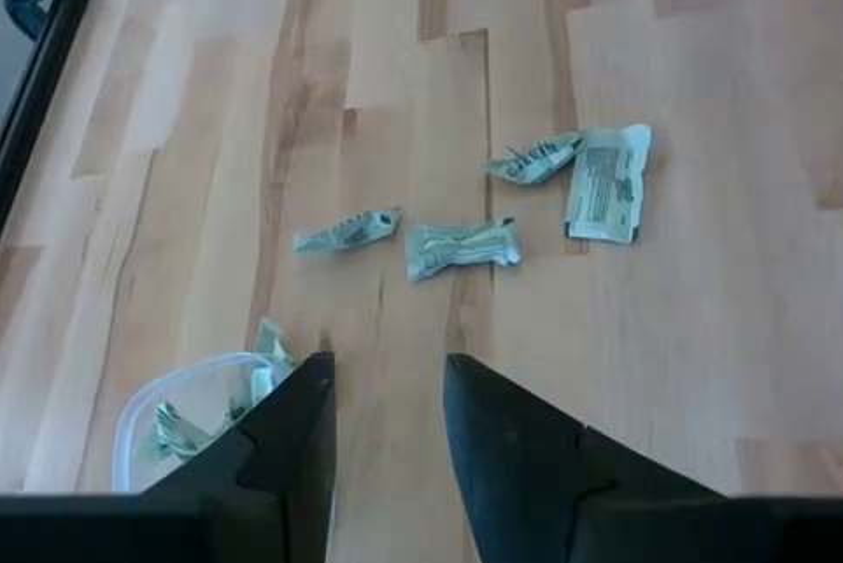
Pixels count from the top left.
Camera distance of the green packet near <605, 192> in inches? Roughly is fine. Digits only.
10
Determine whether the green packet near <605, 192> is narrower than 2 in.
Yes
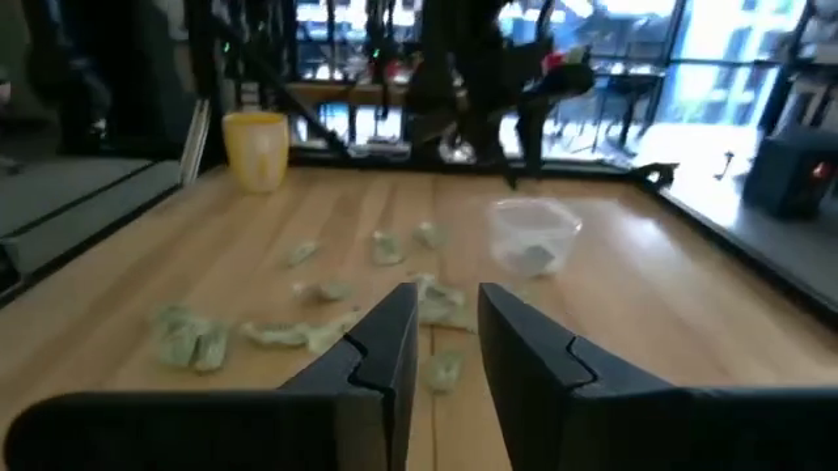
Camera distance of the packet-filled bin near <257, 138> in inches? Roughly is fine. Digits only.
23
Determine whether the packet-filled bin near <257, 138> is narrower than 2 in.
No
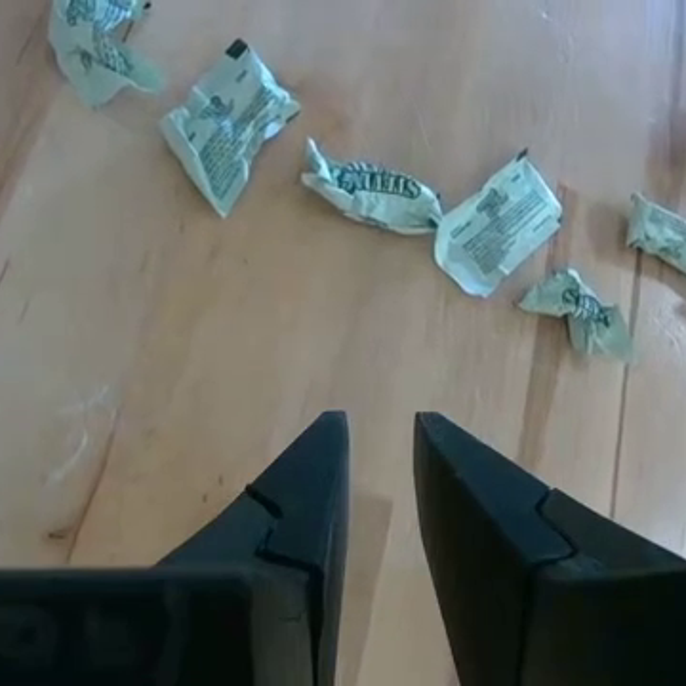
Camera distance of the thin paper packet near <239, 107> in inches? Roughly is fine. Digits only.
8
